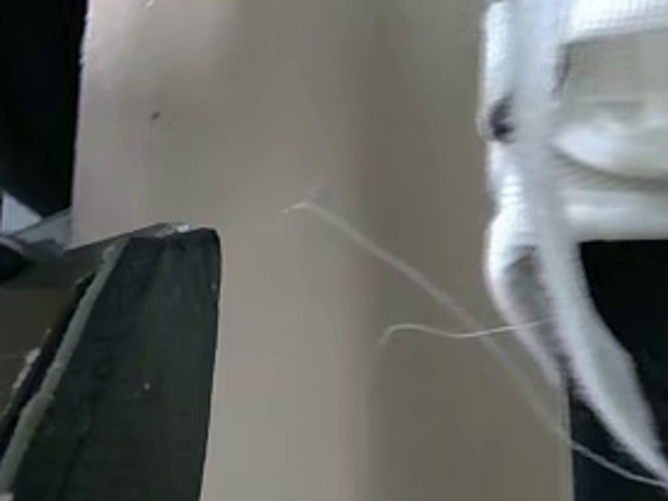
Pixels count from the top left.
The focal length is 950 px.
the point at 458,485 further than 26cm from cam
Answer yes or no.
No.
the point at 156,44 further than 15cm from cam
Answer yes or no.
Yes.
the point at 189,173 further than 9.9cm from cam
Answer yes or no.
Yes.
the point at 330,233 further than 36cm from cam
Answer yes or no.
No.
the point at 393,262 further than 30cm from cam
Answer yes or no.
No.
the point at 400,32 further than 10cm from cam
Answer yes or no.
Yes.
